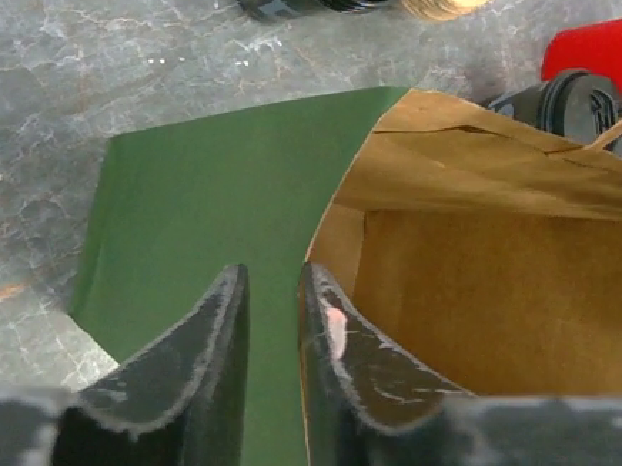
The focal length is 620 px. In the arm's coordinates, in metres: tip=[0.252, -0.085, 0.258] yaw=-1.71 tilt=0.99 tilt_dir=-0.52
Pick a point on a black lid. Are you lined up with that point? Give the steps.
Black lid: at (584, 106)
Where the gripper would land, going straight down: (63, 231)
Error right in the image ≈ 0.351 m
Error up in the image ≈ 0.088 m
Image right, in the arm's axes = (cos(yaw), sin(yaw)) = (cos(-1.71), sin(-1.71)) = (-0.139, -0.990)
Image up, in the arm's axes = (-sin(yaw), cos(yaw)) = (0.990, -0.139)
Move = error right × image right + error up × image up = 0.351 × (-0.139, -0.990) + 0.088 × (0.990, -0.139) = (0.038, -0.360) m
New position = tip + move = (0.252, -0.085) + (0.038, -0.360) = (0.290, -0.445) m
Distance to move = √(0.038² + (-0.360)²) = 0.362 m
Lined up (within 0.02 m)? 0.362 ≥ 0.02, so no
